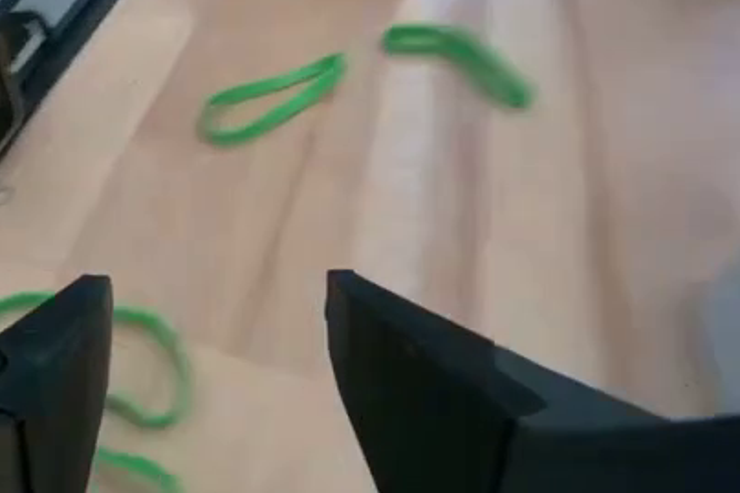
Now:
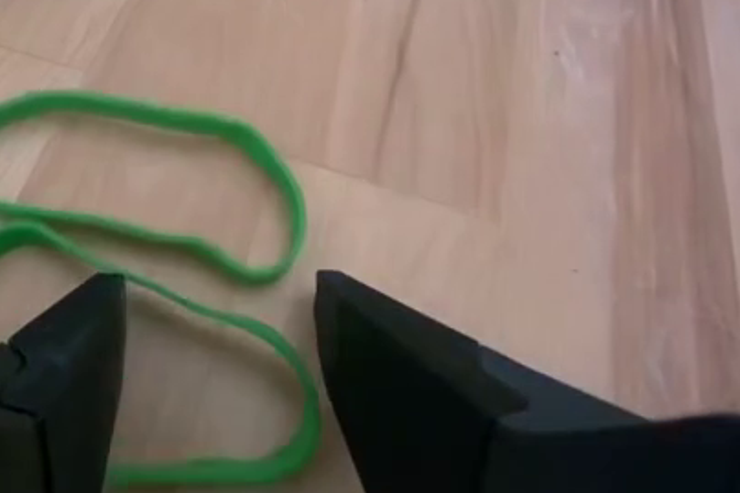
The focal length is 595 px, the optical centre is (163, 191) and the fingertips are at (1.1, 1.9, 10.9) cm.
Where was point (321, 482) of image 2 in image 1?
out of view
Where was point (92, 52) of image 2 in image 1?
[61, 258]
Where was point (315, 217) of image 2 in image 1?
[198, 381]
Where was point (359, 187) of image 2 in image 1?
[230, 360]
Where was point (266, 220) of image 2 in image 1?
[163, 381]
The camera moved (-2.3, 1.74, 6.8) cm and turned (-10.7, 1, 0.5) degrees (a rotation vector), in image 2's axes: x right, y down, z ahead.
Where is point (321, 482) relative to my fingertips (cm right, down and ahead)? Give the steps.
Same point in image 1: out of view, so can't triangulate
Estimated depth ≈ 9.7 cm
Right of the camera = (x - centre x) × depth / focal length = (321 - 163) × 9.7 / 595 = 2.6 cm
Down from the camera = (y - centre y) × depth / focal length = (482 - 191) × 9.7 / 595 = 4.7 cm
From the fingertips = (right, down, depth) - fingertips = (2.6, 4.7, 9.7) - (1.1, 1.9, 10.9) = (1.5, 2.8, -1.2) cm
Is that point where the fingertips would close? no
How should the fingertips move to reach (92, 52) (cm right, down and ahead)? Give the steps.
Same point in image 1: (61, 258)
Lens distortion: small
Corrected for the turn = (61, 258) rotated by (10.7, -1, -0.5) degrees = (51, 147)
Disparity in y = 147 - 52 = 95 px
Pixels from centre = 147 - 191 = -44 px
Depth = (focal length × move down - pixels from centre × move ahead) / disparity = (595 × 1.74 - (-44) × 6.8) / 95 = (1035.3 - (-299.2)) / 95 = 1334.5 / 95 = 14.0 cm
Right of the camera = (x - centre x) × depth / focal length = (92 - 163) × 14.0 / 595 = -1.7 cm
Down from the camera = (y - centre y) × depth / focal length = (52 - 191) × 14.0 / 595 = -3.3 cm
From the fingertips = (right, down, depth) - fingertips = (-1.7, -3.3, 14.0) - (1.1, 1.9, 10.9) = (-2.8, -5.2, 3.1) cm
Is that point where the fingertips would close? no
